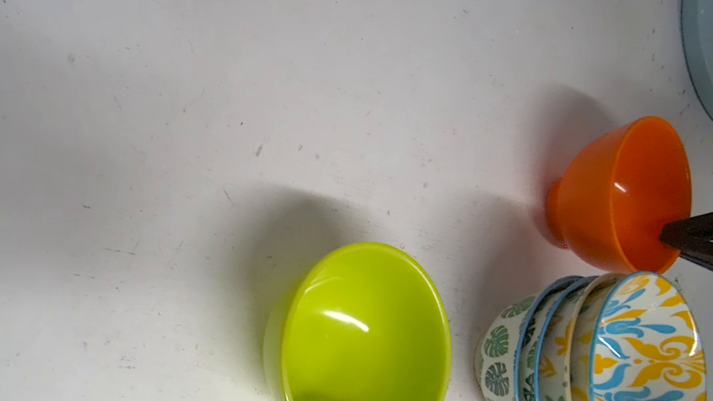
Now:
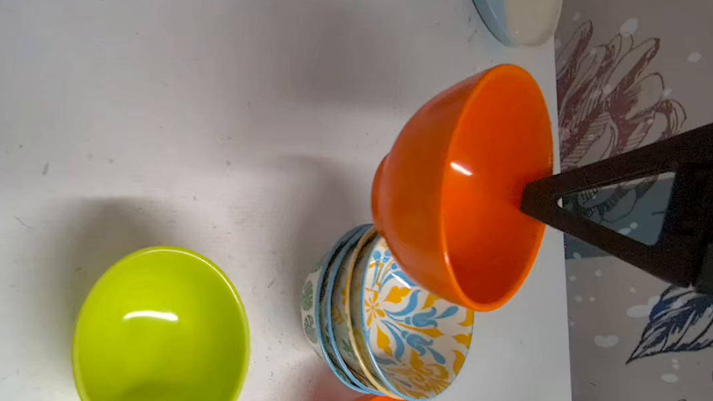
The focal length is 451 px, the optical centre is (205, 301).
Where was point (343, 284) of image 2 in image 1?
[560, 333]
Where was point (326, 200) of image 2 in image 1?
[514, 247]
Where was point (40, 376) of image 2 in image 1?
[215, 357]
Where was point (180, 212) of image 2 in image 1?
[372, 224]
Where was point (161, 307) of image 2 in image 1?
[354, 312]
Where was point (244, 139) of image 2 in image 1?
[444, 165]
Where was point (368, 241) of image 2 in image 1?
[599, 289]
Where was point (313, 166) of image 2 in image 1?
[505, 208]
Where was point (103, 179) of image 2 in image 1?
[308, 173]
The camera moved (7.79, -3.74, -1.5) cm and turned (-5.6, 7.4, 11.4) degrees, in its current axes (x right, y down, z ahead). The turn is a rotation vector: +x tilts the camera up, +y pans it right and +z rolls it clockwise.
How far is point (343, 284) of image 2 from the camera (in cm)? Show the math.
Match in image 1: (560, 333)
Lens distortion: small
Without the rotation = (560, 333) rotated by (5.6, -7.4, -11.4) degrees = (471, 229)
Parallax in x = 471 - 343 = 128 px
Pixels from centre = 471 - 205 = 266 px
Depth = (focal length * move right - pixels from centre * move ahead) / parallax = (451 * 7.79 - 266 * (-1.5)) / 128 = (3513.29 - (-399)) / 128 = 3912.29 / 128 = 30.6 cm
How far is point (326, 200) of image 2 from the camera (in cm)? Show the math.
Match in image 1: (514, 247)
Lens distortion: small, but non-square pixels can throw off triangulation
Estimated depth ~ 39.8 cm
